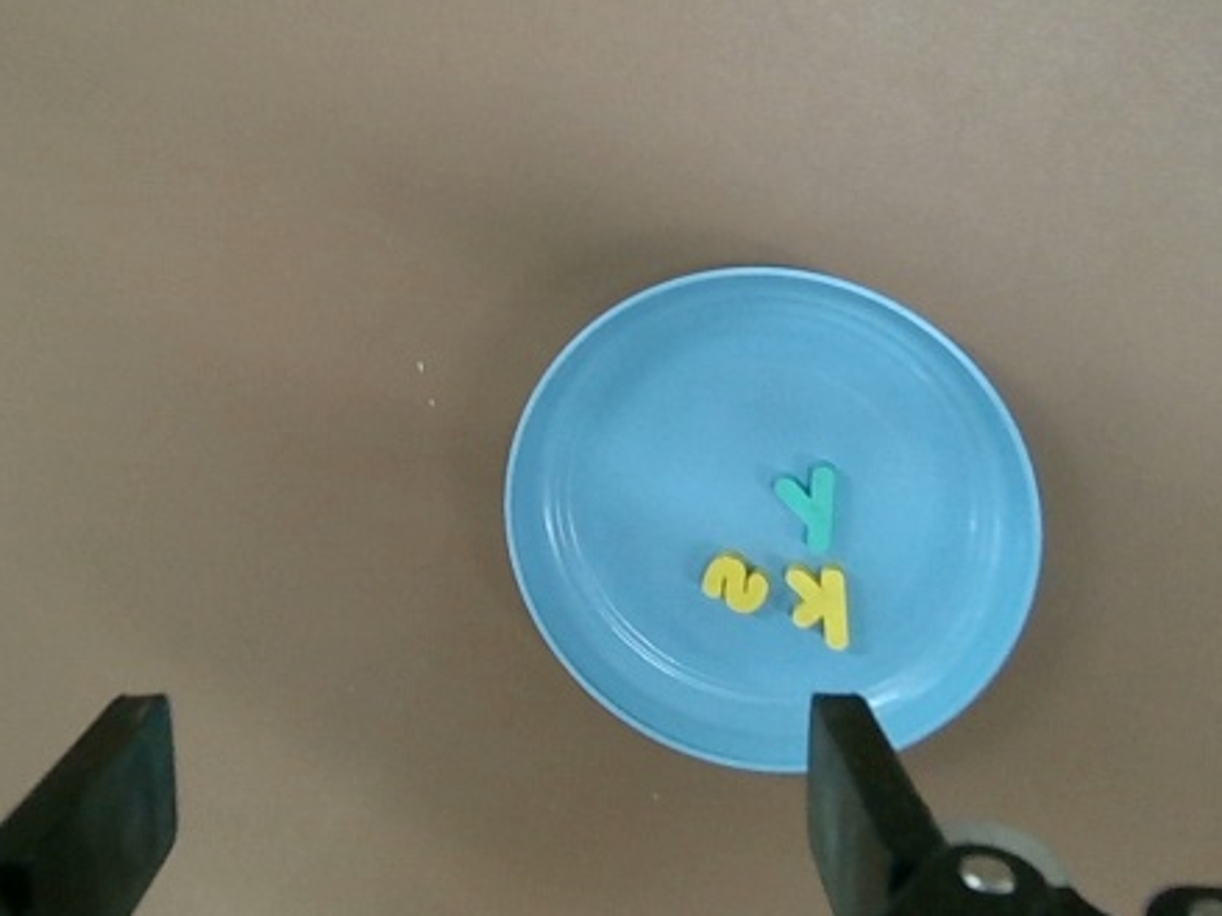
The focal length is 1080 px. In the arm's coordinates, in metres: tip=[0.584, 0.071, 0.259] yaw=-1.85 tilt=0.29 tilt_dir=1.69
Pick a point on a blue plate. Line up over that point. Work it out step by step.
Blue plate: at (730, 382)
Spot straight below the gripper: (714, 339)
Gap right in the picture ≈ 0.006 m
Gap up in the picture ≈ -0.017 m
Picture right, in the arm's axes = (cos(yaw), sin(yaw)) = (cos(-1.85), sin(-1.85)) = (-0.276, -0.961)
Picture up, in the arm's axes = (-sin(yaw), cos(yaw)) = (0.961, -0.276)
Move = gap right × picture right + gap up × picture up = 0.006 × (-0.276, -0.961) + (-0.017) × (0.961, -0.276) = (-0.018, -0.001) m
Target = tip + move = (0.584, 0.071) + (-0.018, -0.001) = (0.566, 0.070) m
Distance to move = √((-0.018)² + (-0.001)²) = 0.018 m
Already lined up (within 0.02 m)? 0.018 < 0.02, so yes
